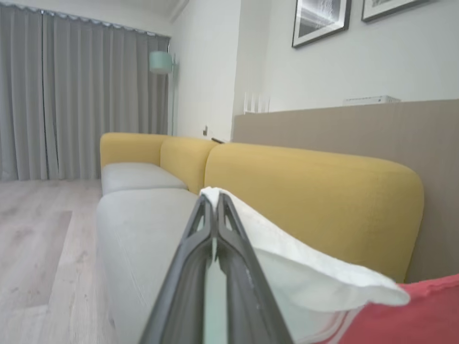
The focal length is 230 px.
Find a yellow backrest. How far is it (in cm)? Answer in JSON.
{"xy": [313, 201], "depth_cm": 79.1}
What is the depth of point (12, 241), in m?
1.36
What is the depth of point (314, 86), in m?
1.48
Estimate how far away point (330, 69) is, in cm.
137.4
